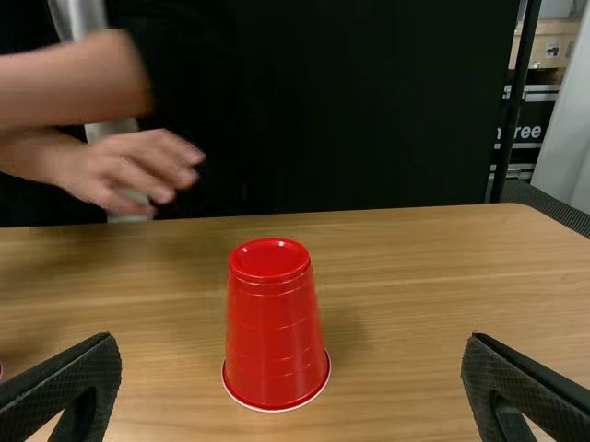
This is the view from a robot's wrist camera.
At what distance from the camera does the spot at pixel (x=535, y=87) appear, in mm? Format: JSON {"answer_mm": 2007}
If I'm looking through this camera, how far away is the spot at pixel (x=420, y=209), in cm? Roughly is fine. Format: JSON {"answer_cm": 63}
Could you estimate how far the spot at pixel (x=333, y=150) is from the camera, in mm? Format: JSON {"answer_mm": 759}
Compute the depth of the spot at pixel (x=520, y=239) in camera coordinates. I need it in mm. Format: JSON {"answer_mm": 521}
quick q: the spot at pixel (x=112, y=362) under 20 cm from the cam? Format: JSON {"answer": true}
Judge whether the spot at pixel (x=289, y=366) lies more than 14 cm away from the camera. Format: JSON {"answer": true}
